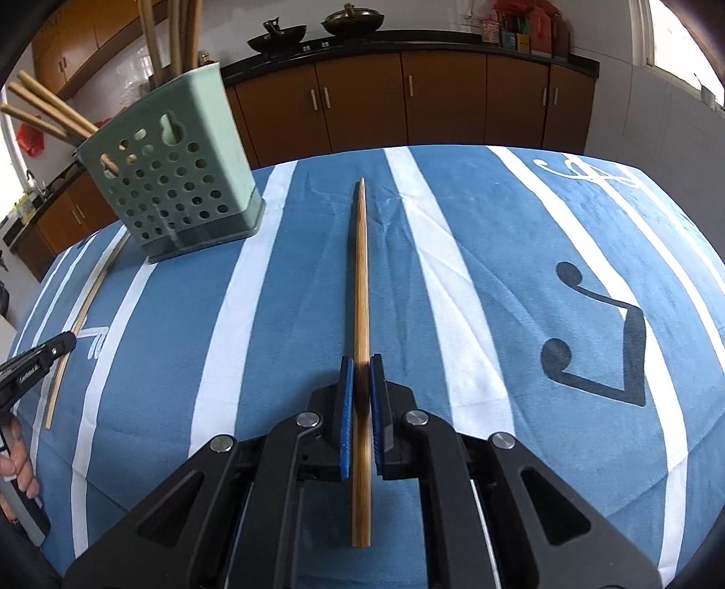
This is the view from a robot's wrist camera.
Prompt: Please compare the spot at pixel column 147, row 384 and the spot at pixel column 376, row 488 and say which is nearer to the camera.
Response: The spot at pixel column 376, row 488.

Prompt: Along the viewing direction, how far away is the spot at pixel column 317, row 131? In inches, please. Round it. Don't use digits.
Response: Forty-four inches.

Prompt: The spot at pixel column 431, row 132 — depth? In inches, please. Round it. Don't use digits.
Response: Forty-six inches.

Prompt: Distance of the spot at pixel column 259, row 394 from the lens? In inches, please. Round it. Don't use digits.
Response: Five inches.

